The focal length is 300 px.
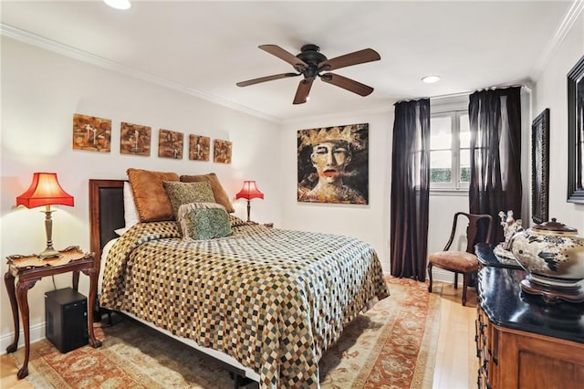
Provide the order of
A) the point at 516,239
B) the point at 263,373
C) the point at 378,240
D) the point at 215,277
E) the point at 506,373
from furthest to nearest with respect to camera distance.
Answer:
the point at 378,240, the point at 215,277, the point at 263,373, the point at 516,239, the point at 506,373

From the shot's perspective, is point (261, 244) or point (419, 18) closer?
point (419, 18)

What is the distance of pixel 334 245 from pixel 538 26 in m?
2.26

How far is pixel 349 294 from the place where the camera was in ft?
7.86

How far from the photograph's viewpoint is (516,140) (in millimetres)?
3475

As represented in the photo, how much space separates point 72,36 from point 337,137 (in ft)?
11.6

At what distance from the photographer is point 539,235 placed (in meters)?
1.24

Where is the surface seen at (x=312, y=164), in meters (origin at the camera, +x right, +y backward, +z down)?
(0.35, -5.12, -0.51)

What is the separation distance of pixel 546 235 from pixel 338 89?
2.88 m

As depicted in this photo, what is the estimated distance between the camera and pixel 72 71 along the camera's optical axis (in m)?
2.73

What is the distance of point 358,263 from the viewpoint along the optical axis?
2.60 metres

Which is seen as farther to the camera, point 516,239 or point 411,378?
point 411,378

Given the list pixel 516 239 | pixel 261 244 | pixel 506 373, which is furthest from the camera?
pixel 261 244

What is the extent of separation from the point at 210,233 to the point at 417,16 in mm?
2430

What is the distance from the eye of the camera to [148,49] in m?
2.66

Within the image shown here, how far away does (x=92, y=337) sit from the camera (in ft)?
7.80

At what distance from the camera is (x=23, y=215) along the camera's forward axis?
244 cm

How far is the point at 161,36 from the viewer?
2.43 metres

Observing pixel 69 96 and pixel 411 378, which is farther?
pixel 69 96

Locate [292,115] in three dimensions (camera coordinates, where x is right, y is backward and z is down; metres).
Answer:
(0.01, -5.10, -1.35)

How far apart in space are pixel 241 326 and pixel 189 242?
1.14 meters

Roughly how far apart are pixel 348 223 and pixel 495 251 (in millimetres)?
2570

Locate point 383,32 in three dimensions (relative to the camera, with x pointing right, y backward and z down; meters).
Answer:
(0.71, -2.31, -1.25)
